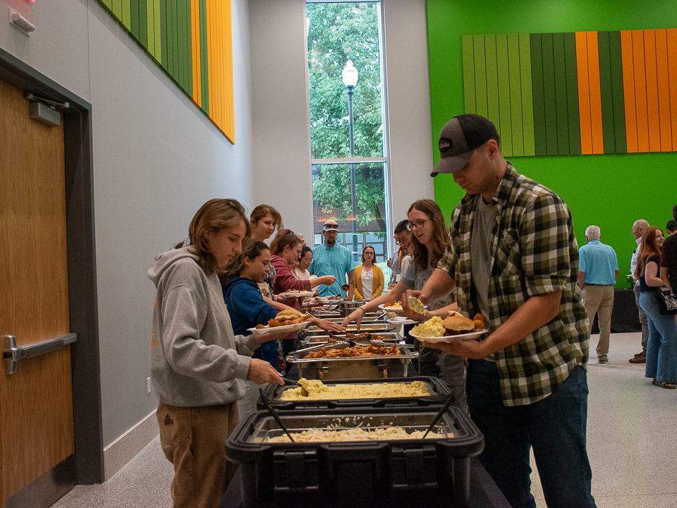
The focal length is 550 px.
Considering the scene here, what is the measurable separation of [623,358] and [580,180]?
3663mm

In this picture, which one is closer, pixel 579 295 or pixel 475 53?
pixel 579 295

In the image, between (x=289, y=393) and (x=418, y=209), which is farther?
(x=418, y=209)

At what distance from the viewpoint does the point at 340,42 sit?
9727 mm

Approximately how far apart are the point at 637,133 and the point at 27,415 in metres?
9.65

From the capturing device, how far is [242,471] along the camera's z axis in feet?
4.05

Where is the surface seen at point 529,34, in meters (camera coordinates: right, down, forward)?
(3.22, -3.69, 9.14)

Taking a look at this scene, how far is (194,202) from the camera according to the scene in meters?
5.50

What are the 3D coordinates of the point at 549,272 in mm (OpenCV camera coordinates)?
(550, 49, 1417)

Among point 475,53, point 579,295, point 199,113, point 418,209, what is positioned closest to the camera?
point 579,295

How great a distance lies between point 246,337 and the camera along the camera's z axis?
2.14 meters

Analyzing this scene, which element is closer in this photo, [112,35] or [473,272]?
[473,272]

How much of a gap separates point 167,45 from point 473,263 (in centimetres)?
393

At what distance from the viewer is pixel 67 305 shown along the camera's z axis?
3051 millimetres

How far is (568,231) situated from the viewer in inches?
56.5

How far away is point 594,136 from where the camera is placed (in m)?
9.16

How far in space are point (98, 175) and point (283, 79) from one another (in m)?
6.72

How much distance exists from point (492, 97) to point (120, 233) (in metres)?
7.28

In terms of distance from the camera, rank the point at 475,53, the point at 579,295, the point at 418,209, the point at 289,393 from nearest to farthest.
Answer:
1. the point at 579,295
2. the point at 289,393
3. the point at 418,209
4. the point at 475,53

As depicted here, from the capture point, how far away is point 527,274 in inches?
57.1

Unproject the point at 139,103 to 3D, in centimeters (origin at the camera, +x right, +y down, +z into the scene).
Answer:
(-145, -110, 400)

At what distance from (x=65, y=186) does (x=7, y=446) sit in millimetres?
1384

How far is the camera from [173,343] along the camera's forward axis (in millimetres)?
1553
